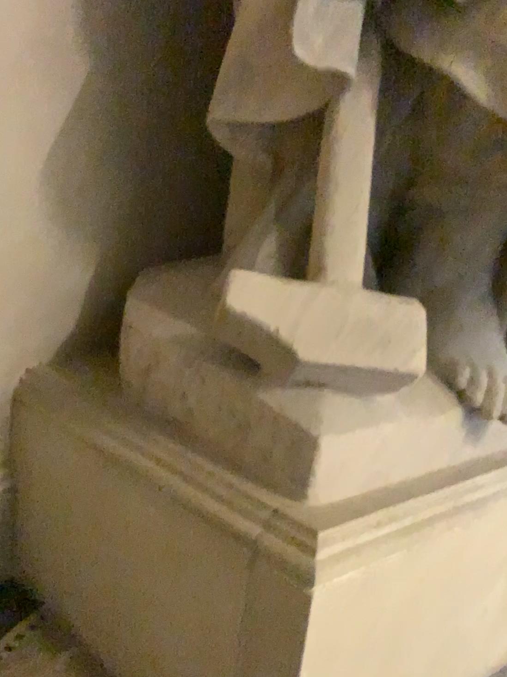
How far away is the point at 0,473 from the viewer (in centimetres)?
176

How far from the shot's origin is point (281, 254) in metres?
1.62

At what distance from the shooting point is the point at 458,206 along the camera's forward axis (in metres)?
1.48

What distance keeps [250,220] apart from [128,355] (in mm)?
417

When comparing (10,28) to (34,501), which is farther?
(34,501)

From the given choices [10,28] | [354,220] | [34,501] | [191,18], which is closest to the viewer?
[354,220]

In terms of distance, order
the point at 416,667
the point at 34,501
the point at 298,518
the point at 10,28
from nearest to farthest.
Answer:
the point at 298,518
the point at 416,667
the point at 10,28
the point at 34,501

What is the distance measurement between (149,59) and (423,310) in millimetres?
976

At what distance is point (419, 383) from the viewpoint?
4.59 ft

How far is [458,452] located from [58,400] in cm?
86

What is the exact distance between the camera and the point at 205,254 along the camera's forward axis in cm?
220

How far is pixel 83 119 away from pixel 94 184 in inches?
6.3

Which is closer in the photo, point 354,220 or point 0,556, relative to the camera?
point 354,220

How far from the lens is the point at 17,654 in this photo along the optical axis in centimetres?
153

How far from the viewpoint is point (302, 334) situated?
3.99ft

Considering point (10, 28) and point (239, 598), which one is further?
point (10, 28)

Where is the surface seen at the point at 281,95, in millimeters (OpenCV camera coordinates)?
(54, -479, 1493)

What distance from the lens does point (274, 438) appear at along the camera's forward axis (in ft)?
4.15

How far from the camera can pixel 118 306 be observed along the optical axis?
2.03m

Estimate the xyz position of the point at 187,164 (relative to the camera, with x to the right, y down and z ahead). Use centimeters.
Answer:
(-19, -49, 214)

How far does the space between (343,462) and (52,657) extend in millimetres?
789

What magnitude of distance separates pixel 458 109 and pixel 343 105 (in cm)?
21

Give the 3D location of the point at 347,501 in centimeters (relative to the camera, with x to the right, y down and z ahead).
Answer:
(16, 28, 126)
